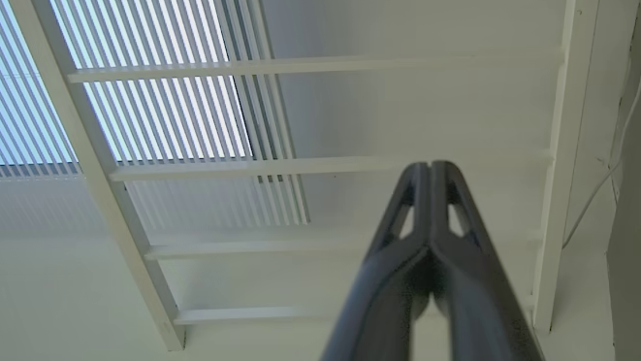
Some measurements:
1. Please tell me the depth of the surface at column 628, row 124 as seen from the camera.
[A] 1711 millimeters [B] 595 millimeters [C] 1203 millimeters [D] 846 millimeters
[D]
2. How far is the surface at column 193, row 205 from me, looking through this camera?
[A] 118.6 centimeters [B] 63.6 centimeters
[A]
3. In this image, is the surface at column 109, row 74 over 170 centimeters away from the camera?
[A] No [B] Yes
[A]
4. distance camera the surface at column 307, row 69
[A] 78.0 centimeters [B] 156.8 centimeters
[A]
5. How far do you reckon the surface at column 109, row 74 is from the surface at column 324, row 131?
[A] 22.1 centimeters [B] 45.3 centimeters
[B]
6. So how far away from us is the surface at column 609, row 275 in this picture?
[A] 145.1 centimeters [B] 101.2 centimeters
[B]
